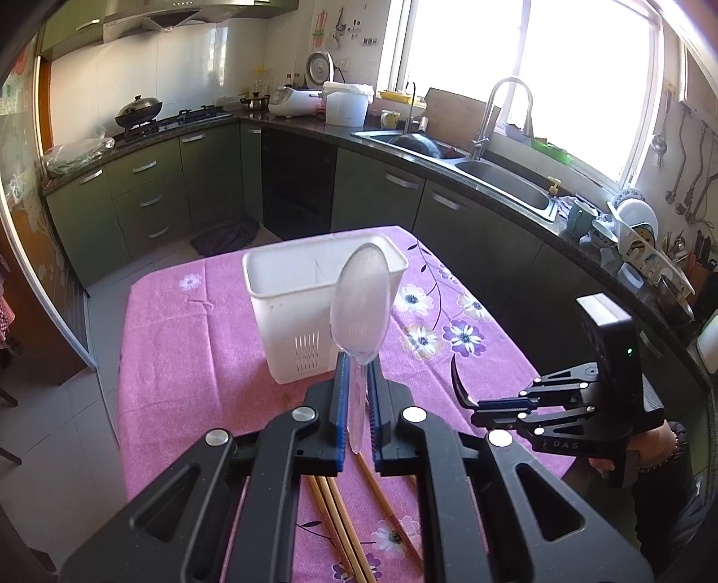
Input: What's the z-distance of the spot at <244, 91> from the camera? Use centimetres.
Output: Roughly 162.1cm from the viewpoint.
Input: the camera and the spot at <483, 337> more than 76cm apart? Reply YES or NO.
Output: NO.
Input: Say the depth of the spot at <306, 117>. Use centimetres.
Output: It's 126.8cm away.
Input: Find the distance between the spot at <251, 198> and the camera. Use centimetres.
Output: Close to 167.4cm.
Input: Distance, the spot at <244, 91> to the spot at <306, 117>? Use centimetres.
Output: Looks like 95.7cm.
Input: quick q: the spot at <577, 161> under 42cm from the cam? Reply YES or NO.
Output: NO.
